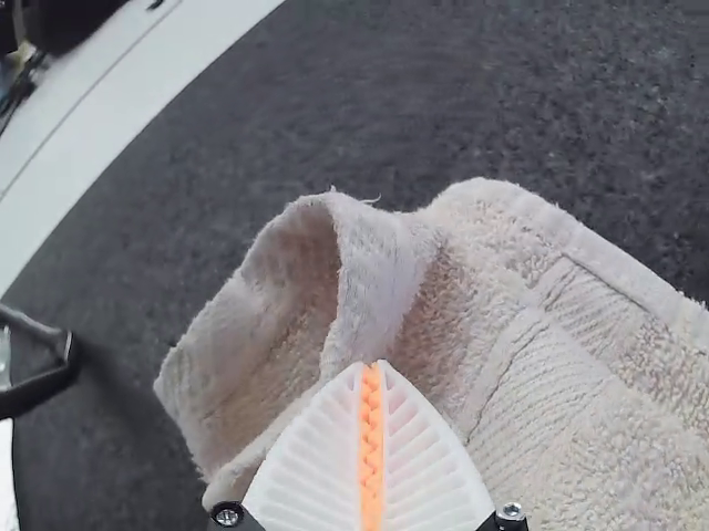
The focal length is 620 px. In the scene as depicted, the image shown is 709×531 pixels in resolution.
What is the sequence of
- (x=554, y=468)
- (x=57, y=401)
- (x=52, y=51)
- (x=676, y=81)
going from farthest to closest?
(x=52, y=51) > (x=57, y=401) > (x=676, y=81) > (x=554, y=468)

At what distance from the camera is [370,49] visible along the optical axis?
277mm

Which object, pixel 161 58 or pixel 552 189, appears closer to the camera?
pixel 552 189

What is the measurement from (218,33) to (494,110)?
0.269 metres

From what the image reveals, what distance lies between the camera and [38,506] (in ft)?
0.805

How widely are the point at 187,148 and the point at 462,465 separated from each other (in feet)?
0.864

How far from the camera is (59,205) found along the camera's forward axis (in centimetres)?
40.9

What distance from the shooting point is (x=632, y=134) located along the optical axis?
0.586ft

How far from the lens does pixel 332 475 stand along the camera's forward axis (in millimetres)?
114

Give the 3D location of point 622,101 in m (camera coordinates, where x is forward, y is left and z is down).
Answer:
(0.187, -0.090, -0.062)

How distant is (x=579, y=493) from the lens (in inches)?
5.03

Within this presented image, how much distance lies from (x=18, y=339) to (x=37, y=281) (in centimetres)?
4.4

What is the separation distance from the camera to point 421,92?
241 mm

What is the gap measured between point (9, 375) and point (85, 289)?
0.091 metres

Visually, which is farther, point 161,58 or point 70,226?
point 161,58

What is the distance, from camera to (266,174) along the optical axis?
10.56 inches

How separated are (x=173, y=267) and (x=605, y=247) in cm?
19.3

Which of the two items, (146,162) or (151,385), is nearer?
(151,385)

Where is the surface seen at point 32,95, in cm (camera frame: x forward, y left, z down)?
(73.7, 48.9, -27.2)

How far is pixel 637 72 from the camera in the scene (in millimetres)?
189

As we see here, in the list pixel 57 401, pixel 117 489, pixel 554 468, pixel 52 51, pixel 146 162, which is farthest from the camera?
pixel 52 51

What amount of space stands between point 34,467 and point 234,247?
16.4 centimetres

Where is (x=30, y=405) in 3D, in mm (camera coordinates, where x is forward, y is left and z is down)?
(217, 141, 54)
